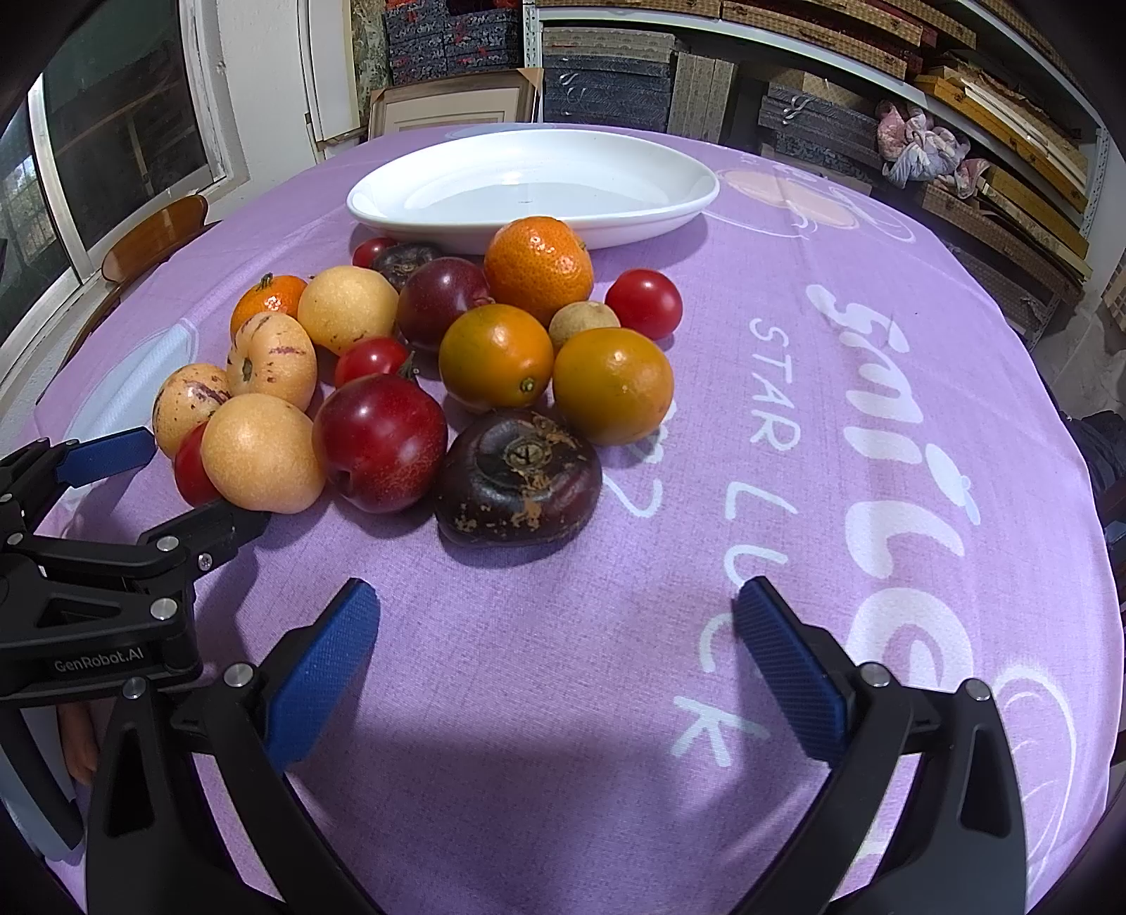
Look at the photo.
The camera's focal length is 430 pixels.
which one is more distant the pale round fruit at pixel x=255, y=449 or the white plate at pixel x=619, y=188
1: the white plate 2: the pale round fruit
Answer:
1
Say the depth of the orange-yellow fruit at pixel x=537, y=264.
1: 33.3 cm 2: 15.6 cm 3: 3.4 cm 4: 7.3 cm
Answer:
2
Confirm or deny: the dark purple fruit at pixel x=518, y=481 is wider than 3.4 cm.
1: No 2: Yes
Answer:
2
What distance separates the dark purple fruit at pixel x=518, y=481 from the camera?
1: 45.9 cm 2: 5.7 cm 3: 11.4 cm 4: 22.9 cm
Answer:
3
